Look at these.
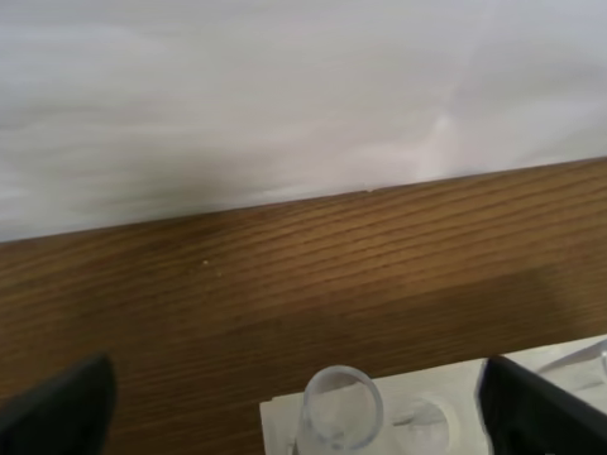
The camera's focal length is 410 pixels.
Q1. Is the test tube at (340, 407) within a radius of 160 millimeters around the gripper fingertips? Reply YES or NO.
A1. YES

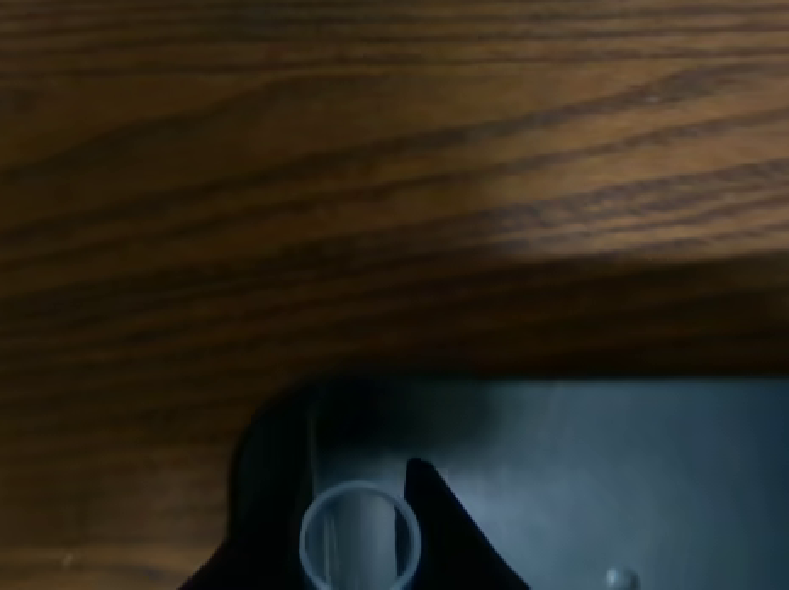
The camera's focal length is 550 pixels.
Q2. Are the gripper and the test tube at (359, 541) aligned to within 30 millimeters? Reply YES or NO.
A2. NO

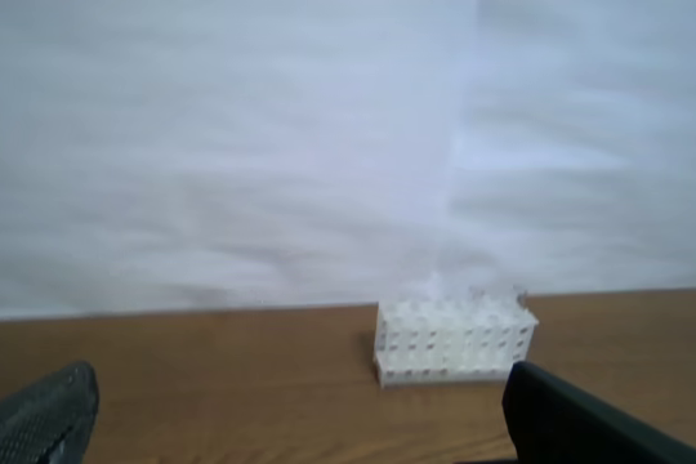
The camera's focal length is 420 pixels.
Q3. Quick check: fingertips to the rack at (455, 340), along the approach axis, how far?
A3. Approximately 318 millimeters.

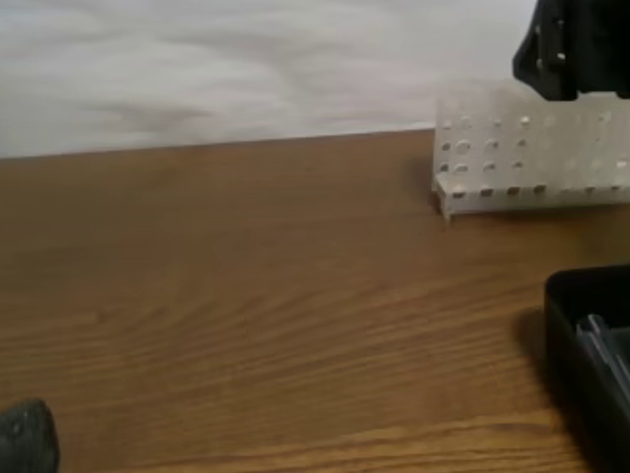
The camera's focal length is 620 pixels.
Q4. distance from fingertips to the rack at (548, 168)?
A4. Something like 428 millimeters.

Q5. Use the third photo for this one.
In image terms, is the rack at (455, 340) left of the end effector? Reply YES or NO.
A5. NO

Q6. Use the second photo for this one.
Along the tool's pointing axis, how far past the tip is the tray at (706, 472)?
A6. 36 millimeters.

